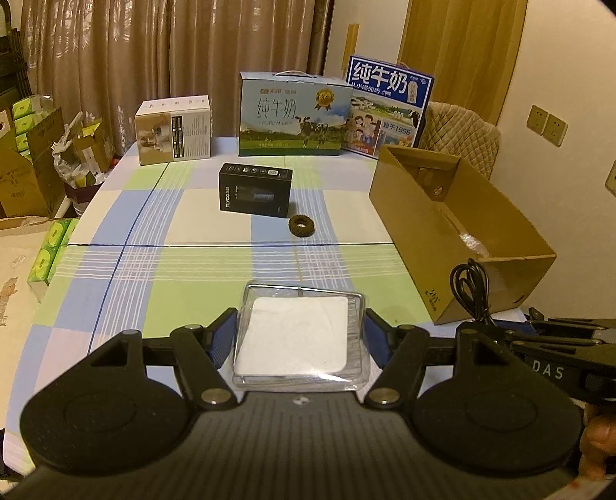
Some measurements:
Which of the two, the black box at (253,192) or the table at (192,269), is further from the camera? -> The black box
what depth is the open cardboard box at (407,215) at -> 45.6 cm
What's the range from the camera to pixel (128,295)? -> 35.1 cm
Say whether pixel (344,227) is located less than 70 cm from the camera that shot this. True or false? -> True
